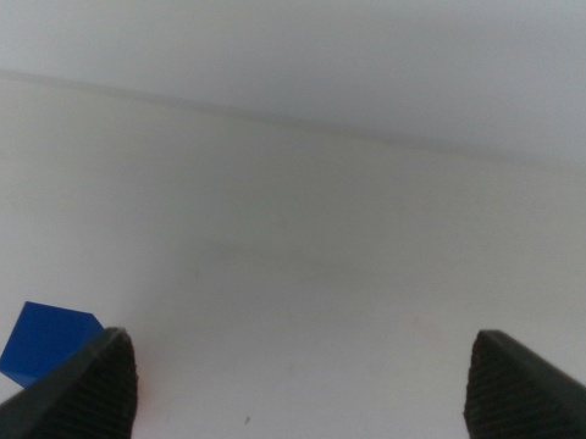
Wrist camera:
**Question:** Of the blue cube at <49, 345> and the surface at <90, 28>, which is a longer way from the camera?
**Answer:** surface at <90, 28>

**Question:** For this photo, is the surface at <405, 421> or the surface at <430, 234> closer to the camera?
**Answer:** surface at <405, 421>

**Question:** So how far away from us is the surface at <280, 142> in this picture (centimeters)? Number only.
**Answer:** 67.3

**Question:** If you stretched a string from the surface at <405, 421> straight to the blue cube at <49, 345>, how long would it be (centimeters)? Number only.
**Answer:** 30.6

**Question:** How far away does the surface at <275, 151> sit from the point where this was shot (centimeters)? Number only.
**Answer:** 66.4

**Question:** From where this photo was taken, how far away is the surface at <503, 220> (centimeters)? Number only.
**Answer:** 61.0

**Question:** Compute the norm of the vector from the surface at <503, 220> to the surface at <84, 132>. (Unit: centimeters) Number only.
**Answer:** 49.9

